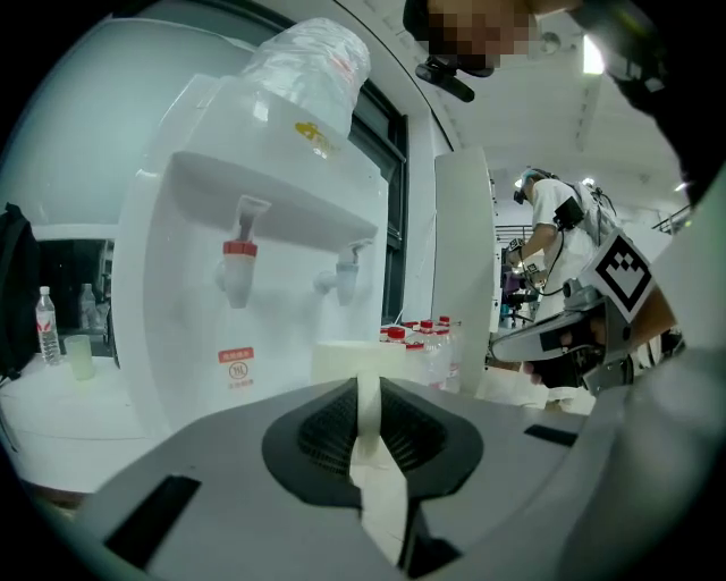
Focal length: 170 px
Prompt: What's the front-to-back distance from the spot at column 230, row 210 to the spot at column 287, row 203, relative to the camera? Roughly is fine.
Response: 3 centimetres farther.

Prompt: Given 60 centimetres, is the spot at column 440, row 165 nearer the camera than that?
Response: no

Prompt: Which is the more faraway one, the spot at column 437, row 208 or the spot at column 228, row 246?
Response: The farther one is the spot at column 437, row 208.

Prompt: Is the spot at column 414, row 305 more than 90 centimetres from where the picture was taken?
Response: yes

Prompt: Guess how far the spot at column 322, row 297 is from the lens. Roughly is fine.
Response: About 22 centimetres from the camera.

